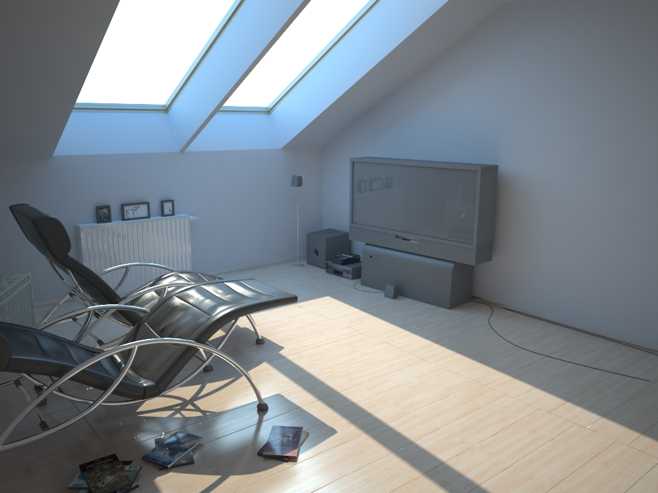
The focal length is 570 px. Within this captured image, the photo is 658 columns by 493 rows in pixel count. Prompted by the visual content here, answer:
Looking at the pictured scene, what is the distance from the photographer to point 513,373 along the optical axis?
428 cm

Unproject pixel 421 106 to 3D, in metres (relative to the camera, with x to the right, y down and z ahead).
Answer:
(1.02, -1.55, 6.28)

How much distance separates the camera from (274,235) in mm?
7441

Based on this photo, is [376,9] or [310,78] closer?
[376,9]

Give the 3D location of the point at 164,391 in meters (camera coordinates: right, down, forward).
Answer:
(-0.96, 0.85, 3.33)

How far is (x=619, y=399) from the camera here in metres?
3.90

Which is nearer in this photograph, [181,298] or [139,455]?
[139,455]

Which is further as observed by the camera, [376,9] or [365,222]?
[365,222]

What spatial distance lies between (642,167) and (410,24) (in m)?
2.41

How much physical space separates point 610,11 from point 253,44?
2965mm

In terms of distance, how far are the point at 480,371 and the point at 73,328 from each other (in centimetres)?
356

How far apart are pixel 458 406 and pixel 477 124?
121 inches

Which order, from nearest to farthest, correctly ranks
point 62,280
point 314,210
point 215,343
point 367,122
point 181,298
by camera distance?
point 181,298
point 62,280
point 215,343
point 367,122
point 314,210

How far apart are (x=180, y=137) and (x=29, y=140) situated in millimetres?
1598

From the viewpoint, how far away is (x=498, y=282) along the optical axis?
580 cm

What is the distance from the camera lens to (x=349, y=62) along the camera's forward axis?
6.08 meters

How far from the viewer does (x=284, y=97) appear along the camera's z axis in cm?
707

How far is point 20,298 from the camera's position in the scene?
16.1 feet

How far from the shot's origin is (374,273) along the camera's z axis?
6406mm

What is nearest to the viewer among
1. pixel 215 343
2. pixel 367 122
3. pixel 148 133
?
pixel 215 343

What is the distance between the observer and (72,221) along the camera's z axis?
5.83 m

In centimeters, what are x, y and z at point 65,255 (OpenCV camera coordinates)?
(-174, 6, 375)

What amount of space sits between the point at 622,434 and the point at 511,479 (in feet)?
3.08
